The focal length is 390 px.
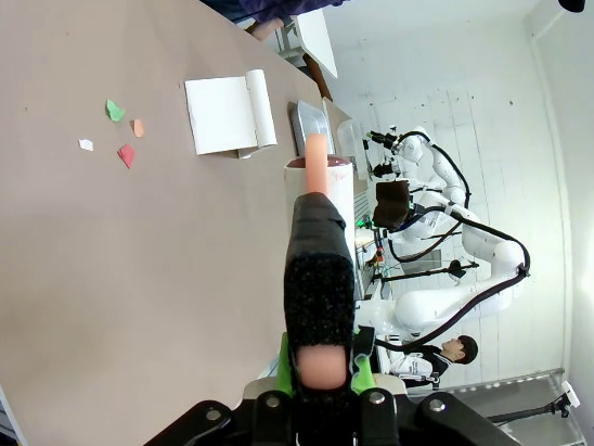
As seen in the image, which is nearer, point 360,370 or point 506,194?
point 360,370

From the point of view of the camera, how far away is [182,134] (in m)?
0.473

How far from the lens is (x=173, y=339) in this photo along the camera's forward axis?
395mm

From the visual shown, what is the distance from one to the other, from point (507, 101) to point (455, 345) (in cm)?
229.0

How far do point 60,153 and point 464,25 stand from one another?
394.8 cm

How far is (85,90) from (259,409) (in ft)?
1.110

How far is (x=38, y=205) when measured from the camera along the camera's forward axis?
10.20 inches

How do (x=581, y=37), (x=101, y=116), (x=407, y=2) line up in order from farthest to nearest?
(x=407, y=2)
(x=581, y=37)
(x=101, y=116)

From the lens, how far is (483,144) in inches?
135.24

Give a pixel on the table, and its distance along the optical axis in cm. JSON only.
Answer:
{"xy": [66, 275], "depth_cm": 27.8}

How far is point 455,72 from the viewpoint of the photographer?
3396 mm

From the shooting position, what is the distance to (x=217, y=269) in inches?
19.99

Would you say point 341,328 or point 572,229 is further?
point 572,229

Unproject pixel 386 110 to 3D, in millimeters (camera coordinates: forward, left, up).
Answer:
(3758, -894, 1126)

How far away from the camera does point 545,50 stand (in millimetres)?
2875

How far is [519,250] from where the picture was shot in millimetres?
1048

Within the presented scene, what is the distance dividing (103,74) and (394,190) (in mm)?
947

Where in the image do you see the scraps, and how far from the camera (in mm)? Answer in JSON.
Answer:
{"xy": [139, 128], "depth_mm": 391}

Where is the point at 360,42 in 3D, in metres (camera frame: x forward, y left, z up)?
(3.674, -0.645, 1.822)
